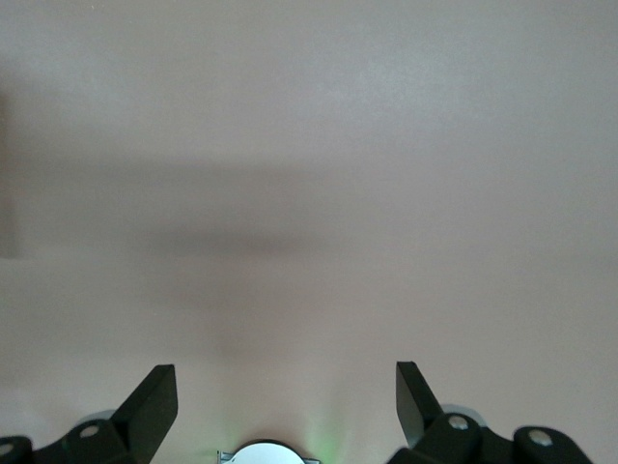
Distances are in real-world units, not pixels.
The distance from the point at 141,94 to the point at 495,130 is 0.485 meters.
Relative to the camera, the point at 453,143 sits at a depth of 0.512 meters.
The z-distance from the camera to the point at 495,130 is 0.504 meters.
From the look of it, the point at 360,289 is 0.580 meters from the camera.
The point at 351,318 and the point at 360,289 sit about 0.052 meters from each other.
